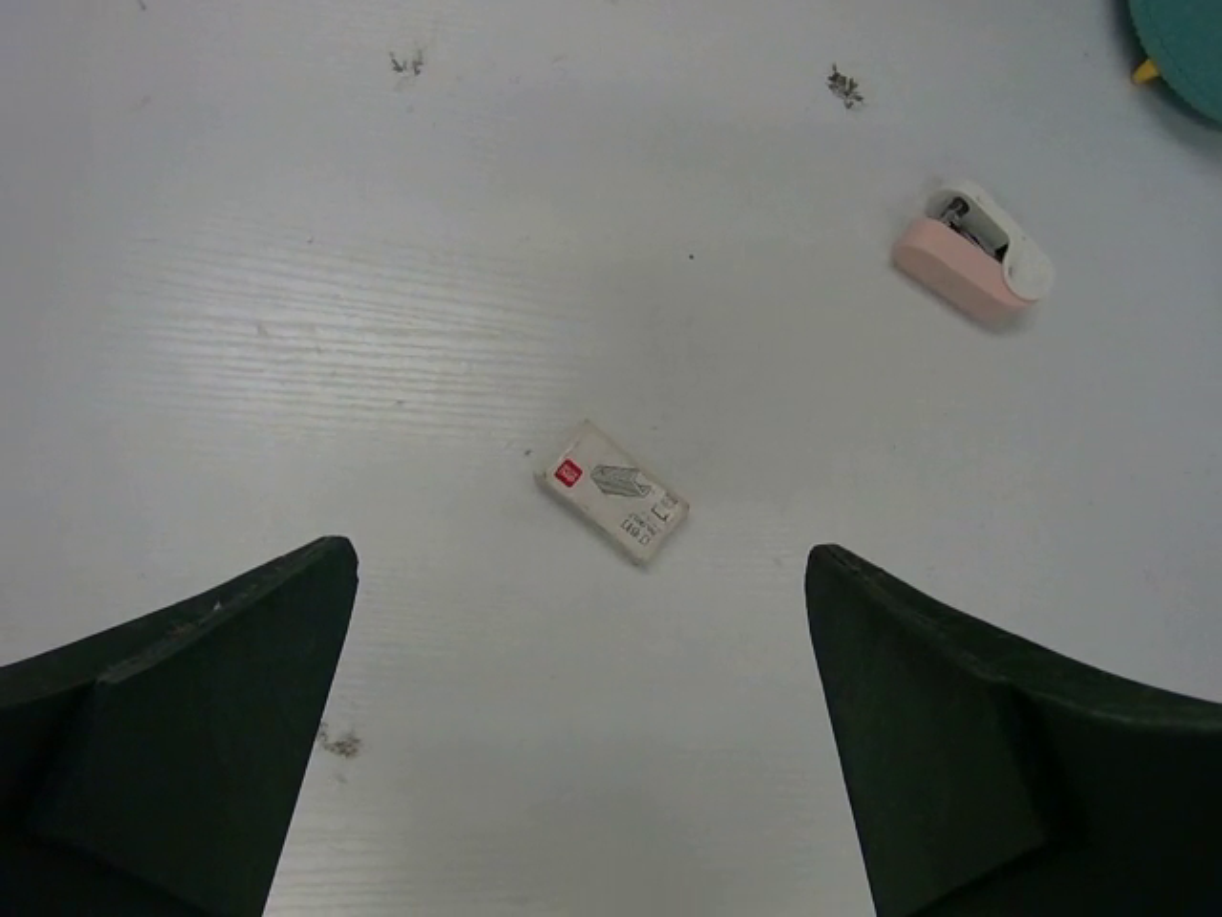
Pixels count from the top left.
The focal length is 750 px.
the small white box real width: 3.0 centimeters
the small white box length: 5.2 centimeters
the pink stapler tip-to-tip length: 6.3 centimeters
